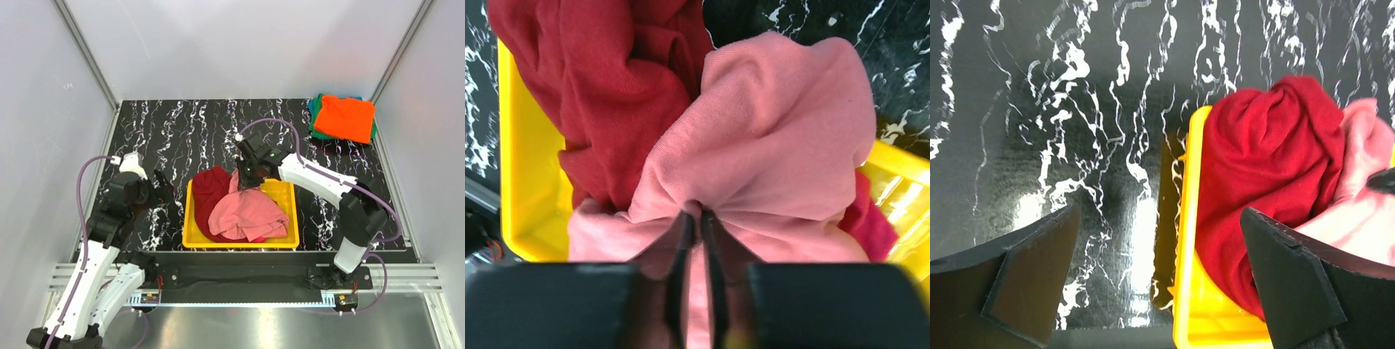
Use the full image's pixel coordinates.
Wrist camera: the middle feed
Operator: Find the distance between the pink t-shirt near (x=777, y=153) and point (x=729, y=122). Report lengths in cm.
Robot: ~2.7 cm
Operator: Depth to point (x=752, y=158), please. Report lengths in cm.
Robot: ~12.7 cm
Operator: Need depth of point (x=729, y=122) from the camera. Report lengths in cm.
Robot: ~12.2 cm
